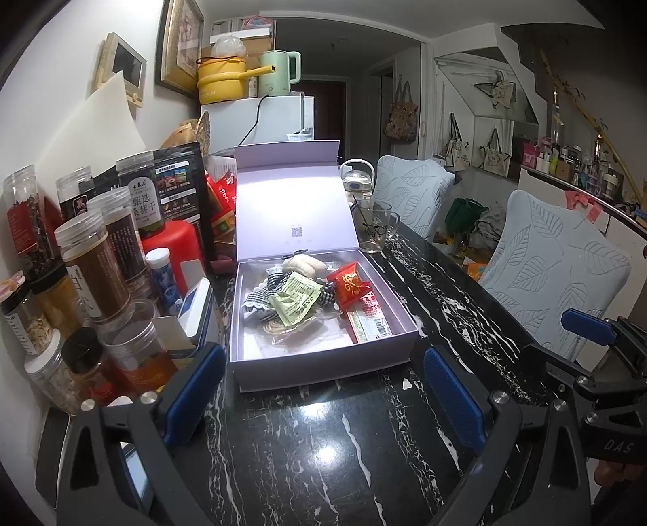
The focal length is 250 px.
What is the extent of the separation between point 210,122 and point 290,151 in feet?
2.285

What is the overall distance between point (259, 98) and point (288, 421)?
1141mm

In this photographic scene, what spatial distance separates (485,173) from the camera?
1.867 m

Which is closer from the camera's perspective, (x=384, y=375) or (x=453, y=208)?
(x=384, y=375)

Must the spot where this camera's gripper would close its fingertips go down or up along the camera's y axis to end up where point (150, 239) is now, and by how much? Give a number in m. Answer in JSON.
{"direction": "up", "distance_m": 0.081}

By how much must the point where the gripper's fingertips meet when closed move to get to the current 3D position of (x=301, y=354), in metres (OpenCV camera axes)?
(-0.022, 0.051, 0.120)

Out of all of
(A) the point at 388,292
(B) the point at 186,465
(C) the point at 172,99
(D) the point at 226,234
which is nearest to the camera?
(B) the point at 186,465

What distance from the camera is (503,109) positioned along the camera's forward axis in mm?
1644

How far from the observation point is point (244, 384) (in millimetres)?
257

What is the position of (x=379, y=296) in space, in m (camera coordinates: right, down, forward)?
(0.090, 0.036, 0.382)

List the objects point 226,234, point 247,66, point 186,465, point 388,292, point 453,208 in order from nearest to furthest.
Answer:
point 186,465 → point 388,292 → point 226,234 → point 247,66 → point 453,208

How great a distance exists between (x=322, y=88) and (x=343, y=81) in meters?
0.368

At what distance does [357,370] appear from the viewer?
287mm

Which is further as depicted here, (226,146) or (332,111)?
(332,111)

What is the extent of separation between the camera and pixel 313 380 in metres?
0.277

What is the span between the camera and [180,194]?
368mm

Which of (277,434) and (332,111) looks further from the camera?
(332,111)

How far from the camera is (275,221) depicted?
0.450 m

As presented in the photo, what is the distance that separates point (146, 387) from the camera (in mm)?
206

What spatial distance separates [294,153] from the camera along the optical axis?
48.8 centimetres

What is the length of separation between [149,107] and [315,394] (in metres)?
0.859

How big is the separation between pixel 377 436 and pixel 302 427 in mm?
82

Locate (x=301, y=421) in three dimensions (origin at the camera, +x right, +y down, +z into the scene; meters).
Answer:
(-0.023, 0.162, 0.235)

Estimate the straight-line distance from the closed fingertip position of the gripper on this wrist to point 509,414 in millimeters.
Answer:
99

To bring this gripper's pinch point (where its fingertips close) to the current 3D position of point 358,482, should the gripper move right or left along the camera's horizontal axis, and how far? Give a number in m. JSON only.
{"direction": "right", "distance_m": 0.035}

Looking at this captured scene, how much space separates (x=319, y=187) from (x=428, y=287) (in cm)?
29.8

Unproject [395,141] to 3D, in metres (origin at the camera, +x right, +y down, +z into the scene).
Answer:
(0.785, -1.414, 2.318)
